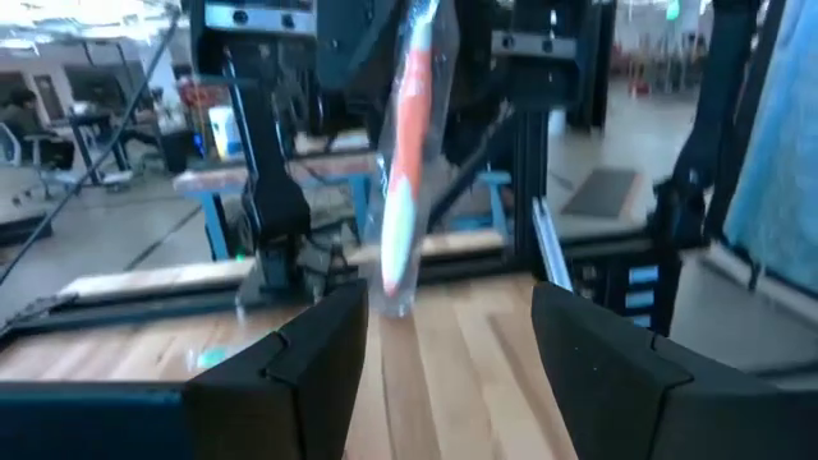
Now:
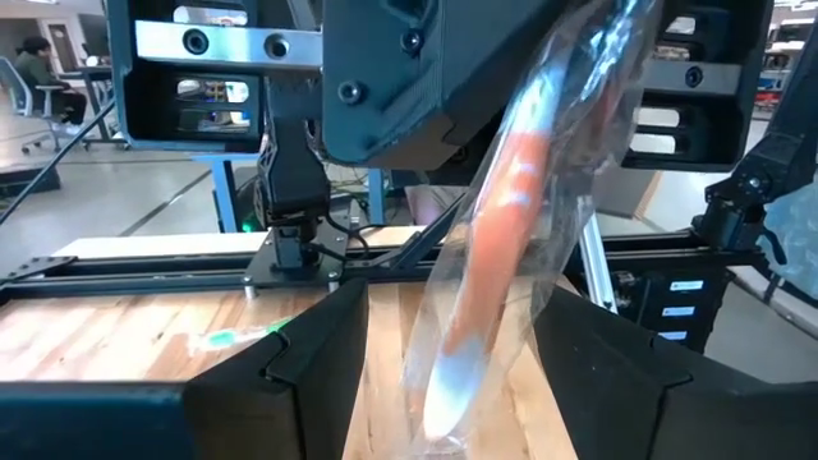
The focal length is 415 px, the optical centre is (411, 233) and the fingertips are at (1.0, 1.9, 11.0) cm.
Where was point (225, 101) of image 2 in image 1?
[212, 139]
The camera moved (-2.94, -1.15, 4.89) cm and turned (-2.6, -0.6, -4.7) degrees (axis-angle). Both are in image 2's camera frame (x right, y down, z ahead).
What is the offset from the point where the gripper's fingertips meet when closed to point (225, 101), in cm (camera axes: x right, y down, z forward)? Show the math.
Match in image 1: (212, 139)
Lens distortion: too large to triangulate
Depth ≈ 12.2 cm
Right of the camera = (x - centre x) * depth / focal length = (225 - 411) * 12.2 / 415 = -5.5 cm
Down from the camera = (y - centre y) * depth / focal length = (101 - 233) * 12.2 / 415 = -3.9 cm
From the fingertips = (right, down, depth) - fingertips = (-5.5, -3.9, 12.2) - (1.0, 1.9, 11.0) = (-6.5, -5.8, 1.2) cm
Would closing now pinch that exact spot? no
